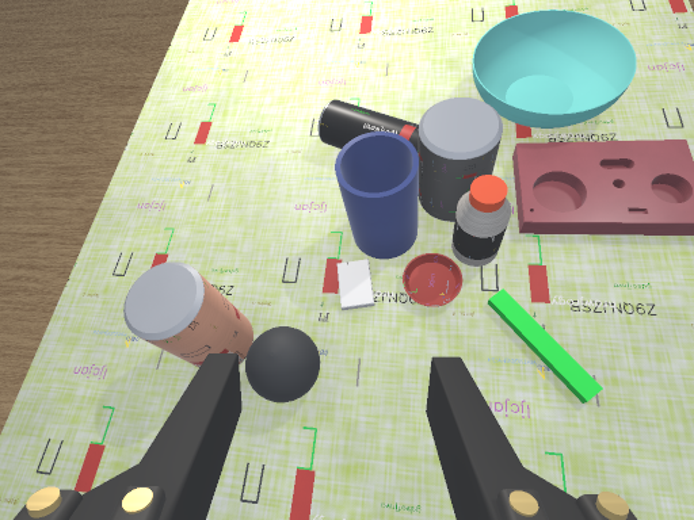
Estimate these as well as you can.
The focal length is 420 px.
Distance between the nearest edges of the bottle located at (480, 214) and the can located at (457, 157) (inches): 0.3 inches
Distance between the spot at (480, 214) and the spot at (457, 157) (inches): 2.1 inches
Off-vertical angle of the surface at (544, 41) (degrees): 41°
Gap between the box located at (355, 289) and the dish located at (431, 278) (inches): 1.2 inches
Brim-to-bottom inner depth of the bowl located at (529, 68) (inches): 2.2 inches
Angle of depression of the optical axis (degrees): 62°
